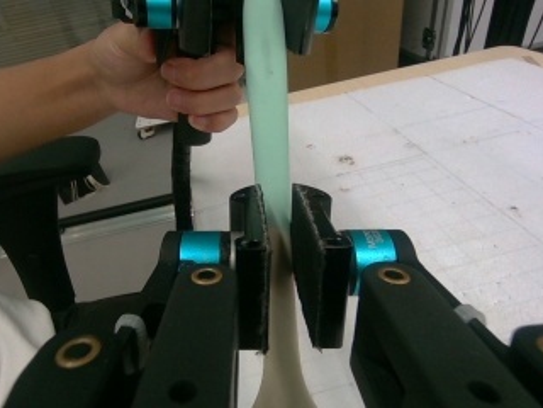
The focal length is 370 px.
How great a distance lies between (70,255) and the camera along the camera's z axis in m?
1.286

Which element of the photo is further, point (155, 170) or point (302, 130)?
point (155, 170)

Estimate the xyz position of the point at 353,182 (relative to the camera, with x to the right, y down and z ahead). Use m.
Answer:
(0.080, -0.021, 0.372)

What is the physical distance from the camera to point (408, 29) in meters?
2.176

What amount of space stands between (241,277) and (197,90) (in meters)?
0.184

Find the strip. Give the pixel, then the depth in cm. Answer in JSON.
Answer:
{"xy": [265, 102], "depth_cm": 10.3}

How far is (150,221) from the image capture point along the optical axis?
4.568ft

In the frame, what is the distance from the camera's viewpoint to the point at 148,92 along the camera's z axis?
272 millimetres

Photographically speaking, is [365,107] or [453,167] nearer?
[453,167]

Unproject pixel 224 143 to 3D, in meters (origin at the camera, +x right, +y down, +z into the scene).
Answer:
(-0.061, -0.078, 0.476)

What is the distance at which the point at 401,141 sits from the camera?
0.425 m

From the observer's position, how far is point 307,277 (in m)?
0.082

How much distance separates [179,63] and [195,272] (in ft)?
0.604

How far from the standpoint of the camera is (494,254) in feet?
0.924

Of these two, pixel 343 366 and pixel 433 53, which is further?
pixel 433 53

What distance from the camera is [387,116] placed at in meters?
0.480

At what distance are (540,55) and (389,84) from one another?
0.281 m

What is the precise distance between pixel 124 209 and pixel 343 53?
4.312 feet
